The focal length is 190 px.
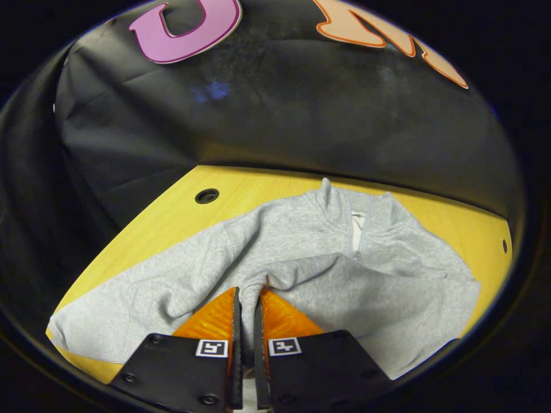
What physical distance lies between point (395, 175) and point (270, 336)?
386 mm

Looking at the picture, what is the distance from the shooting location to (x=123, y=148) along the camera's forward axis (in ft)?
1.20

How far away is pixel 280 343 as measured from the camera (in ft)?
0.20

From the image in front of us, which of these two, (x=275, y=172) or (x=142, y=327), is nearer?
(x=142, y=327)

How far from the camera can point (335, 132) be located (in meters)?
0.31

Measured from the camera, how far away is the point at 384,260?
21.5cm

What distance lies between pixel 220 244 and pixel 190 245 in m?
0.06

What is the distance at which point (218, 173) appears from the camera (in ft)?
1.46

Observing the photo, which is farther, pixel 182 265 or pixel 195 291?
pixel 182 265

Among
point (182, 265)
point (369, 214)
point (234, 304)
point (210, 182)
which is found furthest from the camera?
point (210, 182)

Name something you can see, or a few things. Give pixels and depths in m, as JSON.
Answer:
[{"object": "grey zip-neck sweatshirt", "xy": [293, 241], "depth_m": 0.264}, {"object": "yellow wooden table", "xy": [166, 218], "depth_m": 0.327}]

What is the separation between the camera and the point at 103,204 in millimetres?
503

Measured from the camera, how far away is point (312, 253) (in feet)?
0.79

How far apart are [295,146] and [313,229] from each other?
0.19 meters

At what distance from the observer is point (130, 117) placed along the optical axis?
0.30 metres

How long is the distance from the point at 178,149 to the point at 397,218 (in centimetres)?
51.4

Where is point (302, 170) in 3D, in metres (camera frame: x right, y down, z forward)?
(0.062, -0.091, 0.406)

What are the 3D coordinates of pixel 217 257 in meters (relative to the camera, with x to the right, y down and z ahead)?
(-0.072, 0.073, 0.217)
